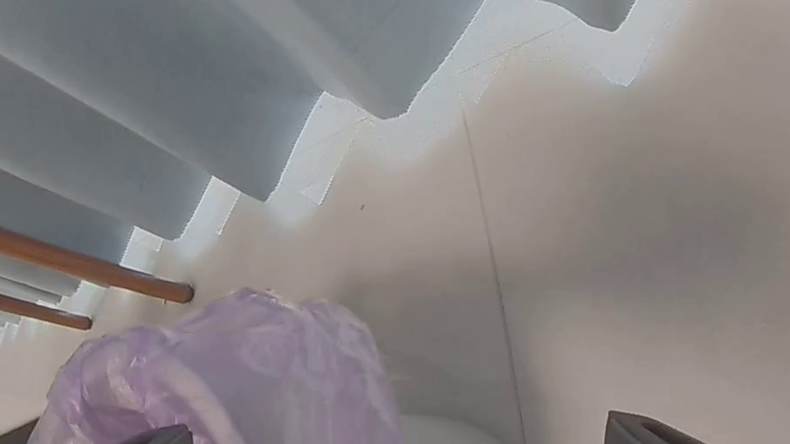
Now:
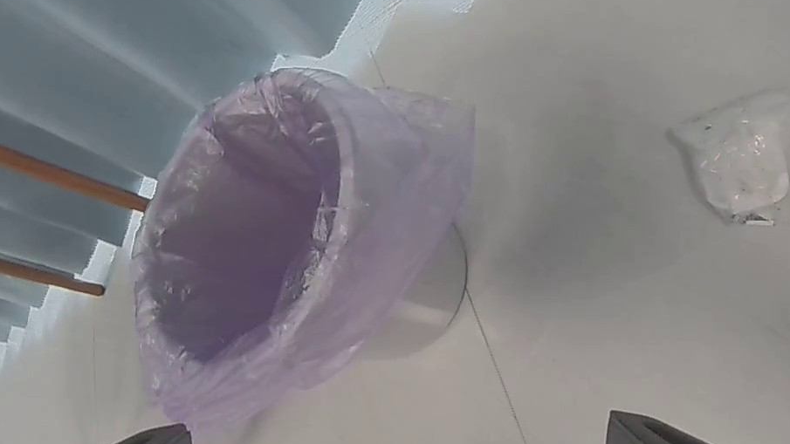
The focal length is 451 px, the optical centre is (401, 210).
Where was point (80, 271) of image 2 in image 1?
[69, 298]
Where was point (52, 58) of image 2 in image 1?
[4, 70]
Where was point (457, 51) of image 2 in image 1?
[615, 170]
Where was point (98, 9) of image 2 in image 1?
[28, 22]
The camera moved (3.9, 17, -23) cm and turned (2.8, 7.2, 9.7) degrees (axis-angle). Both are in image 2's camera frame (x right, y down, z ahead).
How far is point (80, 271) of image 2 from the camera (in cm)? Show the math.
Same point in image 1: (69, 298)
Lens distortion: too large to triangulate
Depth: about 84.6 cm
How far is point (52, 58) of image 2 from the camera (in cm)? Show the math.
Same point in image 1: (4, 70)
Lens distortion: too large to triangulate
Depth: about 54.2 cm
